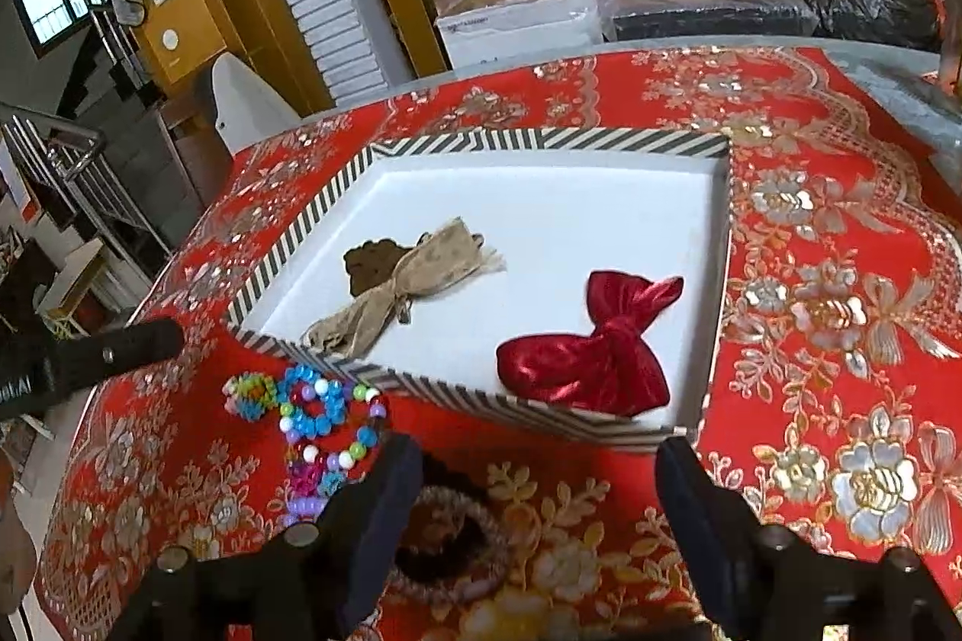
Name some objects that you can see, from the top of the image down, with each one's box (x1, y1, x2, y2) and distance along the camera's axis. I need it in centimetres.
1. brown wooden chair: [156, 66, 233, 210]; 100.0 cm
2. white striped box lid: [225, 127, 730, 453]; 18.7 cm
3. beige fabric bow: [302, 218, 504, 360]; 27.9 cm
4. brown scrunchie: [344, 239, 411, 296]; 30.5 cm
5. red velvet bow: [497, 271, 684, 417]; 21.1 cm
6. colorful beaded bracelet: [277, 365, 350, 445]; 27.7 cm
7. colorful beaded bracelet: [222, 373, 278, 421]; 26.2 cm

